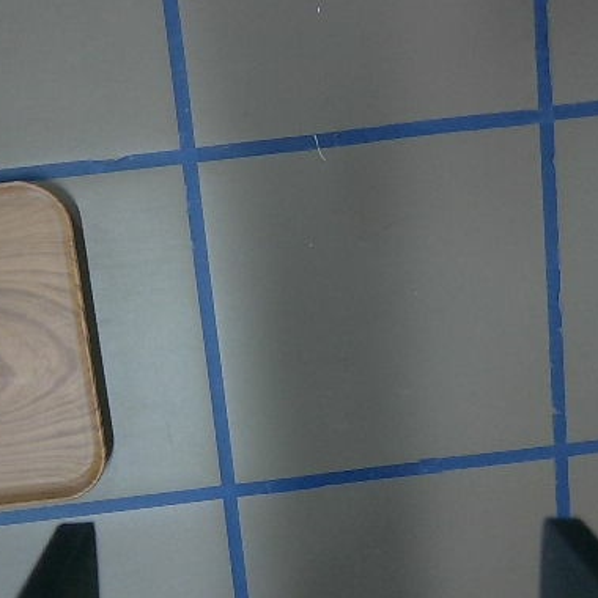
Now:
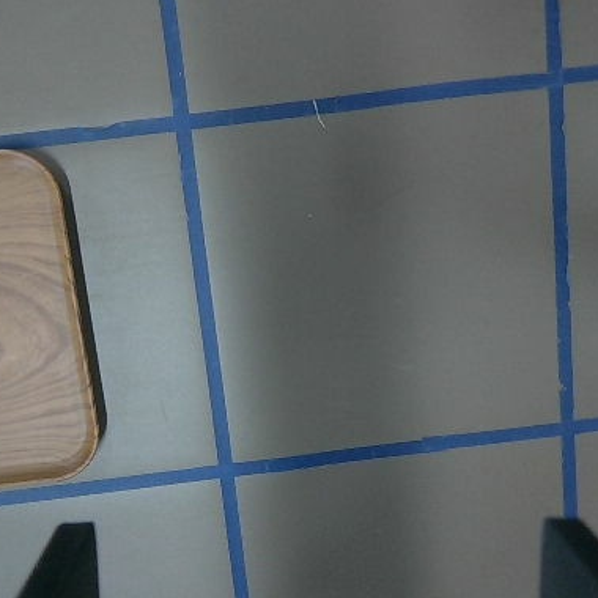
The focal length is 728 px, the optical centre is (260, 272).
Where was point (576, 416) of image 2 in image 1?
[569, 439]
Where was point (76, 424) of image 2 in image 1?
[84, 445]
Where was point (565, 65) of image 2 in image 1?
[555, 102]
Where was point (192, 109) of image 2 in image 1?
[198, 143]
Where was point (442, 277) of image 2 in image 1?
[439, 304]
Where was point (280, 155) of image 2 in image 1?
[283, 186]
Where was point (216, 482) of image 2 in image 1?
[219, 502]
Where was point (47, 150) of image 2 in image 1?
[60, 181]
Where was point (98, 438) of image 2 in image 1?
[105, 459]
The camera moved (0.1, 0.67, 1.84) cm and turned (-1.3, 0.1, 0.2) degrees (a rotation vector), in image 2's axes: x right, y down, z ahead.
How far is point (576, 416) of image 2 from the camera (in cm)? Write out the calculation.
Match in image 1: (569, 439)
Lens distortion: small
Without the rotation = (569, 439) rotated by (1.3, -0.1, -0.2) degrees = (567, 421)
Shift in x = 567 - 576 = -9 px, too small to triangulate
Depth by eye ~ 50.8 cm
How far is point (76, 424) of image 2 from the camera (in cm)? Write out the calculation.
Match in image 1: (84, 445)
Lens distortion: small
Without the rotation = (84, 445) rotated by (1.3, -0.1, -0.2) degrees = (84, 428)
Shift in x = 84 - 76 = 8 px, too small to triangulate
Depth by eye ~ 49.6 cm
